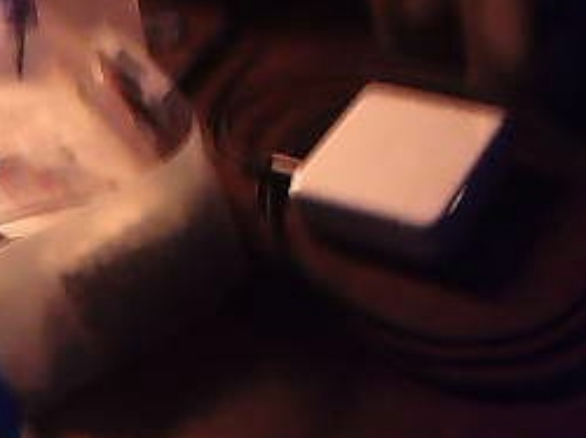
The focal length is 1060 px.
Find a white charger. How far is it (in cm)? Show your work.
Location: (399, 176)
Opposite edges: (314, 146), (487, 192)
Size in pixels = sqrt((487 - 314)^2 + (192 - 146)^2) = 179 px
Actual size ≈ 8.5 cm
Distance from the camera = focal length * actual size / size in pixels = 1060 * 8.5 / 179 = 50.3 cm
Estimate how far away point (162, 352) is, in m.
0.45
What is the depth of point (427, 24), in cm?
55.9
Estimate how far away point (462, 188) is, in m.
0.46
